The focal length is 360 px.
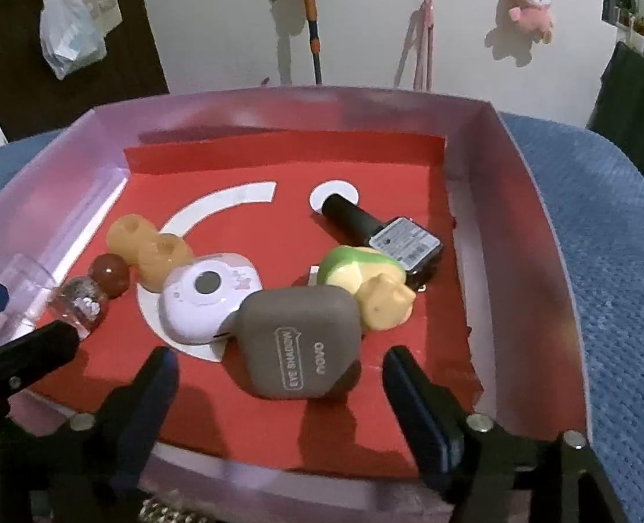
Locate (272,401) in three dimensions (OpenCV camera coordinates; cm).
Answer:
(-2.1, 6.2, 15.0)

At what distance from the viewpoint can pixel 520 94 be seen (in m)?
1.098

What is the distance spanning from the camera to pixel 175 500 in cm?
8.9

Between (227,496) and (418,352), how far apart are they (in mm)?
105

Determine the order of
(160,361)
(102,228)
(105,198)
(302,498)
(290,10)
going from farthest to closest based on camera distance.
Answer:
(290,10), (105,198), (102,228), (302,498), (160,361)

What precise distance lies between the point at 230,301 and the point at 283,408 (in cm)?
5.5

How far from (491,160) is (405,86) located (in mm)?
1185

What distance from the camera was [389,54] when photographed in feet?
3.655

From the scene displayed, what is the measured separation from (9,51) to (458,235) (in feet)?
3.514

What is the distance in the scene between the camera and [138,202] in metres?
0.252

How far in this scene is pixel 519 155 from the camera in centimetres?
15.2

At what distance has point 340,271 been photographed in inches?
5.64

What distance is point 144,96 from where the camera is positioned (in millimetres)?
1185

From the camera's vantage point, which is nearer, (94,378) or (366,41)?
(94,378)

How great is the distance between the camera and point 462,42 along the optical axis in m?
1.013

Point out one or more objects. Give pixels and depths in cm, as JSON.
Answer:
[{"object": "grey eyeshadow case", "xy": [302, 344], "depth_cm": 13.2}, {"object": "dark nail polish bottle", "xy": [380, 228], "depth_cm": 19.1}]

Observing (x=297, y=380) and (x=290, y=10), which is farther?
(x=290, y=10)

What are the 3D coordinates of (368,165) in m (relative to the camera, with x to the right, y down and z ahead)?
(0.034, -0.068, 0.246)
